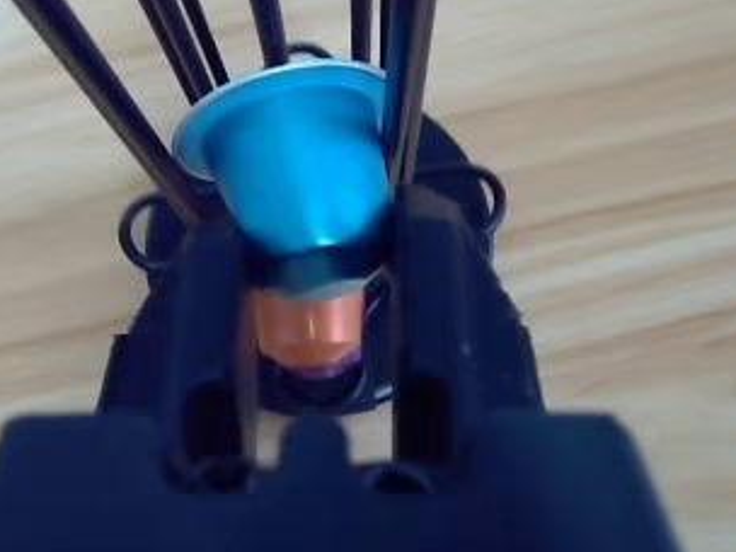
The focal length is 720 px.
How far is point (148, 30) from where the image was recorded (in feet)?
0.840

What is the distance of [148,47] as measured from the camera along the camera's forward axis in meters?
0.254

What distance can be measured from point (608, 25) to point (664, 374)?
0.121 m

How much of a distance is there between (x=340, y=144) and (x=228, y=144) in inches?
0.70

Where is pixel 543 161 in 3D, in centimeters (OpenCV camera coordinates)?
(5.8, -3.8, 24.1)

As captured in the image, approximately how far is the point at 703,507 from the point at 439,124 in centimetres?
14.1

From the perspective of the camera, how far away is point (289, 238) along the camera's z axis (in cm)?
10.8

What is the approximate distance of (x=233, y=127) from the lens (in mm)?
113

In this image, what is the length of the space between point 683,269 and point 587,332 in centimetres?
3.7

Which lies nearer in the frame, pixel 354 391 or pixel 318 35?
pixel 354 391

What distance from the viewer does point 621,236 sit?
235 millimetres

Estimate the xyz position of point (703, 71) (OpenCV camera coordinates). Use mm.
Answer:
(113, -70, 249)

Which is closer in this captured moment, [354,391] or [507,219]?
[354,391]

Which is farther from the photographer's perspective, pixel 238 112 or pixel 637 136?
pixel 637 136

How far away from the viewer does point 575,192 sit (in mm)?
239

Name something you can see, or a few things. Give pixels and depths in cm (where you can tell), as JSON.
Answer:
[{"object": "orange capsule", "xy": [308, 320]}, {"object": "blue capsule", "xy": [291, 161], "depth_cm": 11.0}]

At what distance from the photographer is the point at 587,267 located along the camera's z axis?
0.761ft

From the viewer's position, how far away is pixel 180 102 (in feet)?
0.816
